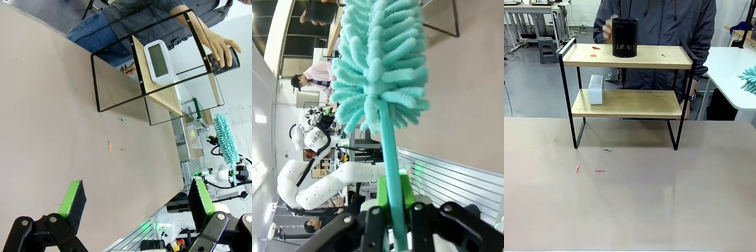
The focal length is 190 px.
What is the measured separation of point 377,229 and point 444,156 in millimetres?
530

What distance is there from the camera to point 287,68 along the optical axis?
551.9 cm

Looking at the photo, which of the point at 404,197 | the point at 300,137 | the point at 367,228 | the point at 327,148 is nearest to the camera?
the point at 367,228

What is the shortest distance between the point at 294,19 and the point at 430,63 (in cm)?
651.4

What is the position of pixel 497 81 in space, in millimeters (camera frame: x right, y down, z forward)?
(283, -109, 377)

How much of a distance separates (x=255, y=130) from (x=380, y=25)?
14.533 feet

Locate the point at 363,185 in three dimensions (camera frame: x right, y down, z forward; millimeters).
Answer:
(-228, 884, 2696)

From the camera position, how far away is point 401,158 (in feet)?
3.689

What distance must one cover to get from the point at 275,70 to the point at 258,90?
5.558 ft

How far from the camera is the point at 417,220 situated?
0.286 ft

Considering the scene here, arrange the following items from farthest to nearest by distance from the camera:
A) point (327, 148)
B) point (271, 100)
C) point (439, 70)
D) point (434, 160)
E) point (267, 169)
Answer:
point (271, 100) → point (267, 169) → point (327, 148) → point (434, 160) → point (439, 70)

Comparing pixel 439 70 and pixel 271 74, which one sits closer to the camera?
pixel 439 70

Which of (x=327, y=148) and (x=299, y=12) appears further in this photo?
(x=299, y=12)

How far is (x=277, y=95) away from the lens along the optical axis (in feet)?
17.819

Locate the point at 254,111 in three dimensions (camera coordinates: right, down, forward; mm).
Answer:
(-2720, -327, 3559)

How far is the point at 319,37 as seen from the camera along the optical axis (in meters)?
5.776

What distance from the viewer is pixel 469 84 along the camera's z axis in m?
0.471

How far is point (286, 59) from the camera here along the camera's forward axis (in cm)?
546.5

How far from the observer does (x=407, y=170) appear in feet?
3.411

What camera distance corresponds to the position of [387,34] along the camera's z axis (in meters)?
0.124

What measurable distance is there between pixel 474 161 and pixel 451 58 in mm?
321

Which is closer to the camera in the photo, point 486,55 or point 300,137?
point 486,55

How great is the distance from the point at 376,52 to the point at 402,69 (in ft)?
0.070
